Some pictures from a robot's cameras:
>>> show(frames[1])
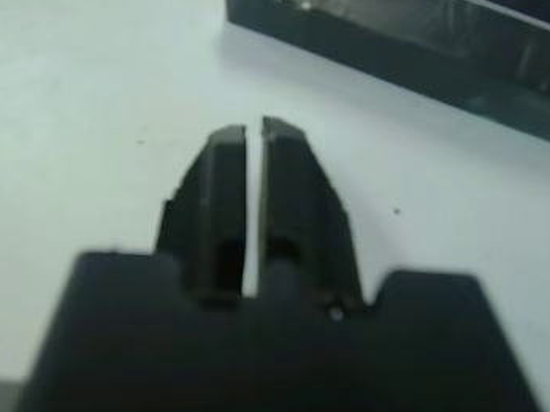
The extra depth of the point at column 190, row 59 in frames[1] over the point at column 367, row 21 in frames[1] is 2.2 centimetres.
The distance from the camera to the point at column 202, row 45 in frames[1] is 14.4 centimetres.
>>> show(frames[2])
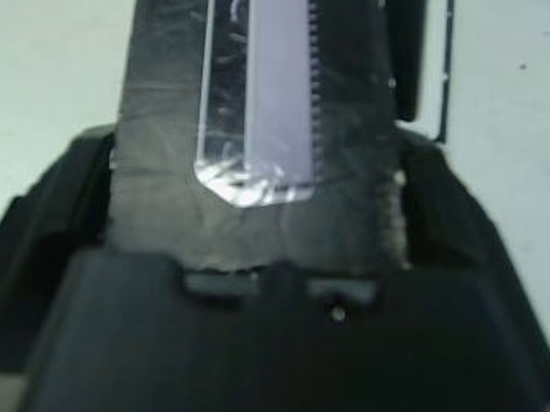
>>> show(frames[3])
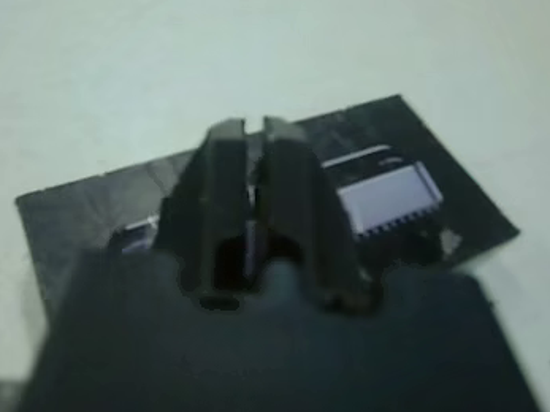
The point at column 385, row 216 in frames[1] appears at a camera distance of 14.2 centimetres.
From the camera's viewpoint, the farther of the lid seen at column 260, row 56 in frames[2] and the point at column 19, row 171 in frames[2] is the point at column 19, row 171 in frames[2].
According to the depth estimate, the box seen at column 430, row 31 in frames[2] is 20.8 centimetres from the camera.
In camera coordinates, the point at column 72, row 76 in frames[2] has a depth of 16.3 centimetres.
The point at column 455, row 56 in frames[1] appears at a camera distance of 12.2 centimetres.
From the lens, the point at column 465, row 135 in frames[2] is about 19.1 centimetres away.
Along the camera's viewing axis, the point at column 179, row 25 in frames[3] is 18.2 centimetres out.
